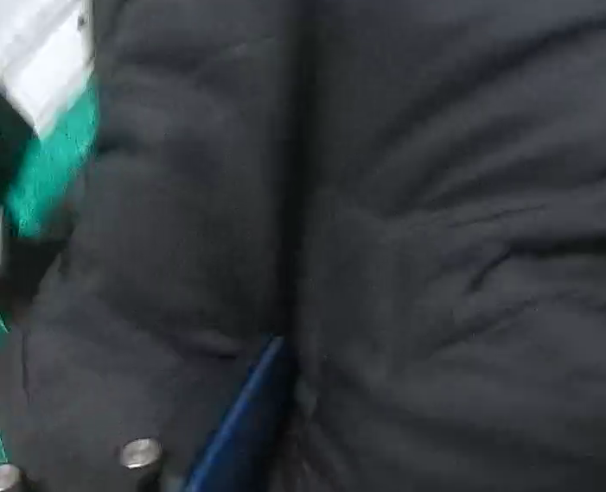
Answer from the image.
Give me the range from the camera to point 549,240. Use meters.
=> About 0.074 m.
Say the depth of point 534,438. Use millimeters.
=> About 68 mm.
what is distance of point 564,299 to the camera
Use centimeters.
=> About 7.2 cm.
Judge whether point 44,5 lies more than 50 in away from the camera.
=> Yes.
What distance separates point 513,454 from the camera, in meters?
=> About 0.070 m.
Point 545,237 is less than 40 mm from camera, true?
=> No.
